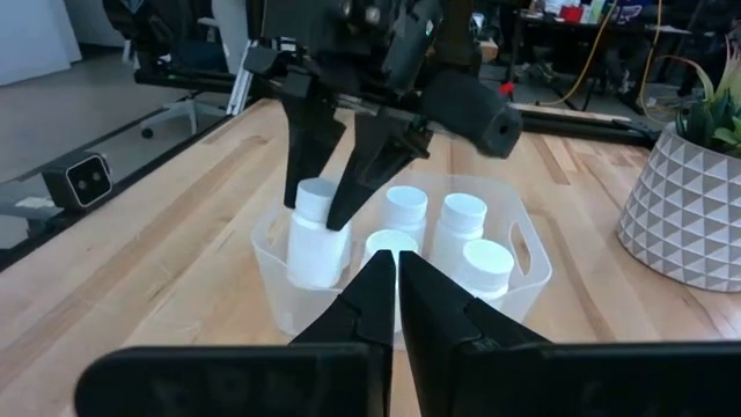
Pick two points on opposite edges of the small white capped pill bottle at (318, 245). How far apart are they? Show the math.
True size ~ 7.4 cm
Edges: (318, 177), (318, 289)
Size in the image = 289 - 177 = 112 px
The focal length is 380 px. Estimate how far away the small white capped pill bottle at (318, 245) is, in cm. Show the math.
Distance from the camera = focal length * true size / size in the image = 380 * 7.4 / 112 = 25.1 cm
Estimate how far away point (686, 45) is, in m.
3.686
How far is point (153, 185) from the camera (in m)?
0.441
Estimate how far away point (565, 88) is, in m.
3.965
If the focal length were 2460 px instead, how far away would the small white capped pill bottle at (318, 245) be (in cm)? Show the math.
Distance from the camera = focal length * true size / size in the image = 2460 * 7.4 / 112 = 162.5 cm
